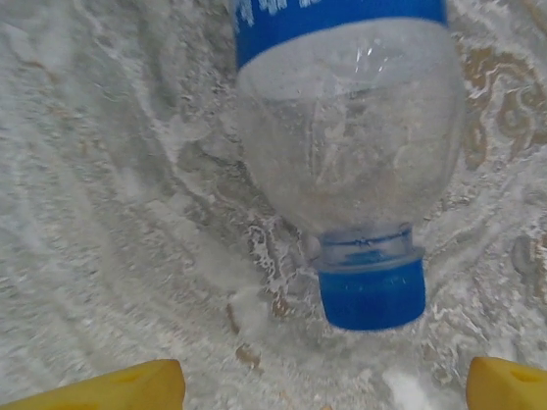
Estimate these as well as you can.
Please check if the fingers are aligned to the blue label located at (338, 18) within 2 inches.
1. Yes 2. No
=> 2.
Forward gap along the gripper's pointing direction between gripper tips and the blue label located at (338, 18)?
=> 0.9 inches
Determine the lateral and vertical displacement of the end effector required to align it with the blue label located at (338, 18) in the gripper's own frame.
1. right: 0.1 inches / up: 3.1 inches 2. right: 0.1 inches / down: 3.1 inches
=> 1.
